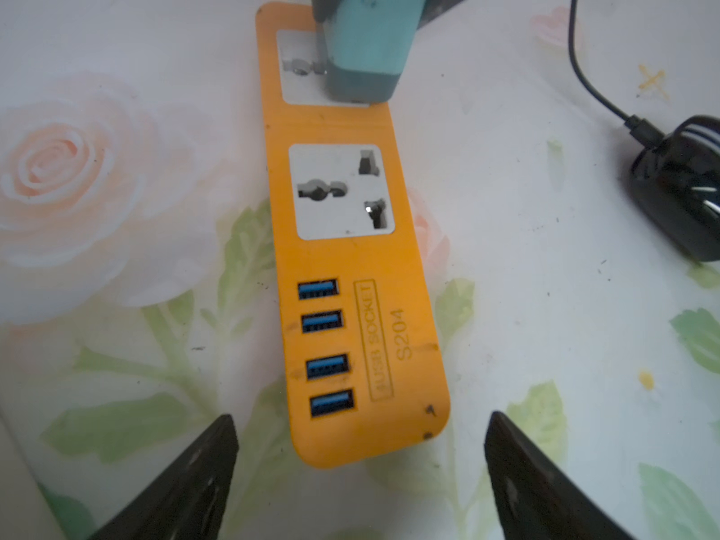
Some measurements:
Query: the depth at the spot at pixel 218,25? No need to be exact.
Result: 15cm.
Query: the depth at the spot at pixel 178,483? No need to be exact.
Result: 7cm.
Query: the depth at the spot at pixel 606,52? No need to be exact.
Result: 19cm.
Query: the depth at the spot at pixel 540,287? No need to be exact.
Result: 14cm.
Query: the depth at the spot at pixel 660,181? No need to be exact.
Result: 15cm.
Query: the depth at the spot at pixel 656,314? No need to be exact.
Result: 15cm.
